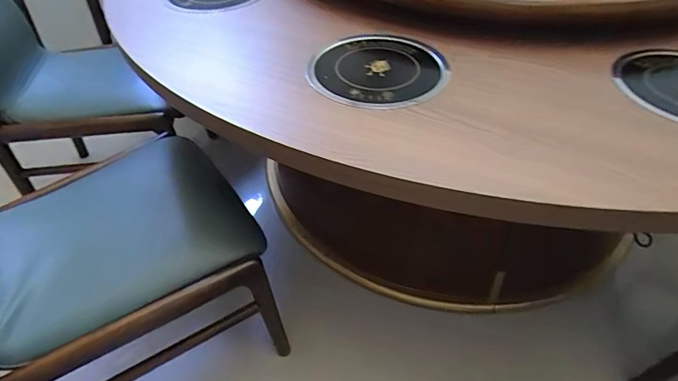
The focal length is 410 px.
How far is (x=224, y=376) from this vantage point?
946 millimetres

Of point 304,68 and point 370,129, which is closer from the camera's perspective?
point 370,129

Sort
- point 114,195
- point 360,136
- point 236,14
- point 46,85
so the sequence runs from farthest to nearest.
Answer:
point 46,85 > point 114,195 > point 236,14 > point 360,136

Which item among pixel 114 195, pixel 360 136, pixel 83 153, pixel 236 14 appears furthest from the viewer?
pixel 83 153

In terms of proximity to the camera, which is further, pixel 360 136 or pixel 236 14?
pixel 236 14

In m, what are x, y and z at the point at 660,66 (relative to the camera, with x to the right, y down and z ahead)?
(0.525, -0.202, 0.667)

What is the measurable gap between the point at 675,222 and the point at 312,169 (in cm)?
41.2

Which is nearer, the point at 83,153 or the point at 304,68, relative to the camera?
the point at 304,68

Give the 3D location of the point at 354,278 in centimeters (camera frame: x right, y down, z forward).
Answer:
(4.3, 24.9, 116.2)

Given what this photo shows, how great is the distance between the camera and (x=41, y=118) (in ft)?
3.776

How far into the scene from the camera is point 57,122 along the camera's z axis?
45.40 inches

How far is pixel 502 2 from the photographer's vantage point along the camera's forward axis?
2.241ft

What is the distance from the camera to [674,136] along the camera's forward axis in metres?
0.546

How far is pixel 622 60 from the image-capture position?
0.660 meters

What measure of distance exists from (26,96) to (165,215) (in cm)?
68.2

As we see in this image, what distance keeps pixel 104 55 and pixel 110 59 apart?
2.3 centimetres

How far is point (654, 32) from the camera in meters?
0.705

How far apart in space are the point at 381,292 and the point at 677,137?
2.586ft

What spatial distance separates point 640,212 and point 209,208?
71.8 cm

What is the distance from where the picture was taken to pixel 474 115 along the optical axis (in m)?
0.547

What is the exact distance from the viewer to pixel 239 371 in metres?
0.951

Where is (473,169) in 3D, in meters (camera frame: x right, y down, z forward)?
(0.156, -0.024, 0.474)

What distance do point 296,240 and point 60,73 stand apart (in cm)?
86.4
